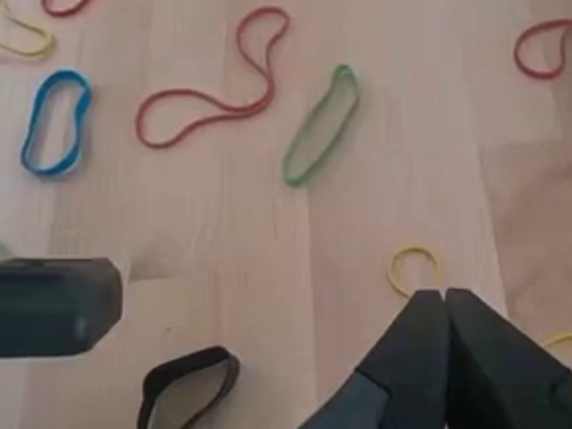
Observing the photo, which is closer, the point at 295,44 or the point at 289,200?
the point at 289,200

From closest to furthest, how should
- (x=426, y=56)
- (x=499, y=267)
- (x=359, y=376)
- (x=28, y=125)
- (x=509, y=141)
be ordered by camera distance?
(x=359, y=376), (x=499, y=267), (x=509, y=141), (x=426, y=56), (x=28, y=125)

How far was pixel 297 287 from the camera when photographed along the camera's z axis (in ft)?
1.05

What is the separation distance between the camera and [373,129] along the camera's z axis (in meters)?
0.35

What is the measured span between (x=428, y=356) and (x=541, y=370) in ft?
0.04

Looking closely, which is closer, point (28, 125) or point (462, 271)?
point (462, 271)

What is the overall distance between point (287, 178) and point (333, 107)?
2.03 inches

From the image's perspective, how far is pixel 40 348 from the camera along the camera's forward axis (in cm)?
17.7

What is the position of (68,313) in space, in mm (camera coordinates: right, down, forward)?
(-55, 26, 175)

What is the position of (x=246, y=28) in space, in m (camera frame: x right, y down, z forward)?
(-0.023, -0.115, 0.408)

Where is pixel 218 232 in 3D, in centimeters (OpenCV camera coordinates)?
(-3.4, 0.9, 34.5)

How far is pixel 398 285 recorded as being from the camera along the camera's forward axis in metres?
0.31

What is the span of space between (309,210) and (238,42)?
12.8 cm

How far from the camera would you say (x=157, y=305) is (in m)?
0.33

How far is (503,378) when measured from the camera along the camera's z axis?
0.07 metres

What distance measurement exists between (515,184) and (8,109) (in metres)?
0.30

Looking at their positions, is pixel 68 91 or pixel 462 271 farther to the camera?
pixel 68 91

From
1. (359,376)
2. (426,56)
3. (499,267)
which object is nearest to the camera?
(359,376)

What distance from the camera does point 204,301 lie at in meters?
0.33

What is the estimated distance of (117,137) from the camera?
387 millimetres

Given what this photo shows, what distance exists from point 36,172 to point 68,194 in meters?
0.03

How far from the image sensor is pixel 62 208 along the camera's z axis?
37.1cm

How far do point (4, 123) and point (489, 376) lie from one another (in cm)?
39.2
